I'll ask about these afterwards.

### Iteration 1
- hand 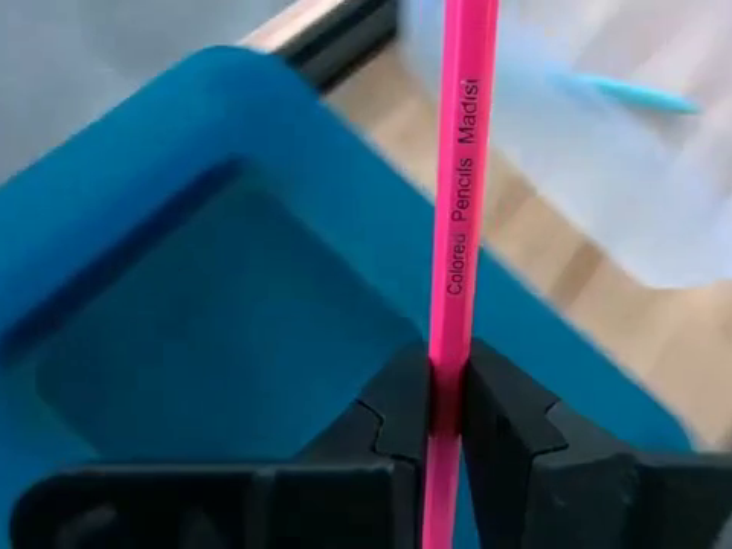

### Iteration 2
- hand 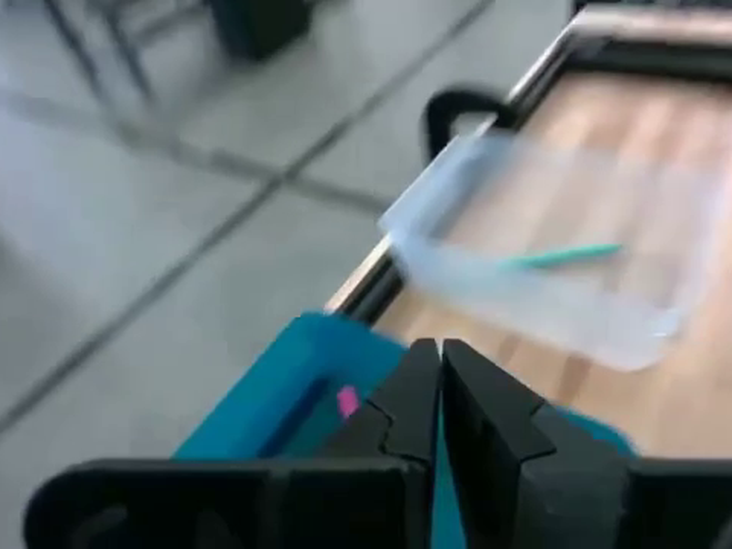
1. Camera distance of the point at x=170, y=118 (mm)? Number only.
2836
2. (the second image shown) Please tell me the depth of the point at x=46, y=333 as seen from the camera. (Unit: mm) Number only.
1768
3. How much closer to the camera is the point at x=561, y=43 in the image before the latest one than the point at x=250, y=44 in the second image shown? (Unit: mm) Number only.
2754
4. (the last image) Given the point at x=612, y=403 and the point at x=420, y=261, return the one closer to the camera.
point at x=612, y=403
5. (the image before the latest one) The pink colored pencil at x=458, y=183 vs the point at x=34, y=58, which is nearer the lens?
pink colored pencil at x=458, y=183
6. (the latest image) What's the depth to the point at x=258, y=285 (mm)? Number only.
1714
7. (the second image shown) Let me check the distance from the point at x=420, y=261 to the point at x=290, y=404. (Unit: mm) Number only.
121
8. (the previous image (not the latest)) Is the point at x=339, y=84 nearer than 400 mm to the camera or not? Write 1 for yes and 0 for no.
1
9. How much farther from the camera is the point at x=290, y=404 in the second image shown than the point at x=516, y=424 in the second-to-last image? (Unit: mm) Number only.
233
